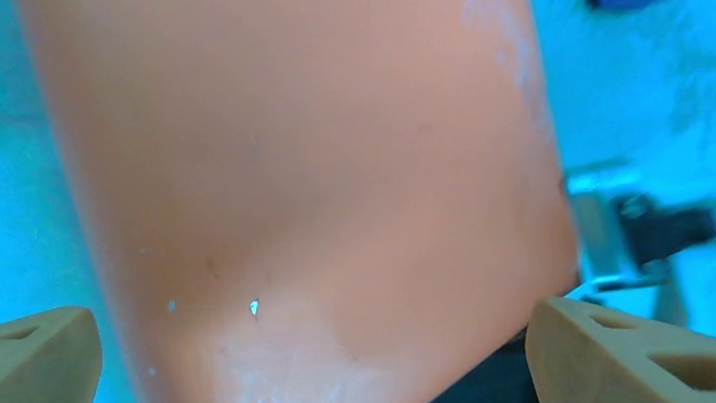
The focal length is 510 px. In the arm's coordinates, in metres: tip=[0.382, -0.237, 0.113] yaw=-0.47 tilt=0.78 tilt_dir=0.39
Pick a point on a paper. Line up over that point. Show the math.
Paper: pixel (284, 91)
Going straight down, the gripper lands at: (250, 300)
Gap right in the picture ≈ 0.006 m
Gap up in the picture ≈ 0.048 m
Picture right, in the arm's axes = (cos(yaw), sin(yaw)) = (cos(-0.47), sin(-0.47)) = (0.892, -0.453)
Picture up, in the arm's axes = (-sin(yaw), cos(yaw)) = (0.453, 0.892)
Move = gap right × picture right + gap up × picture up = 0.006 × (0.892, -0.453) + 0.048 × (0.453, 0.892) = (0.027, 0.040) m
New position = tip + move = (0.382, -0.237) + (0.027, 0.040) = (0.409, -0.197) m
Length of the move = √(0.027² + 0.040²) = 0.048 m
Lined up before moving (within 0.02 m)? 0.048 ≥ 0.02, so no
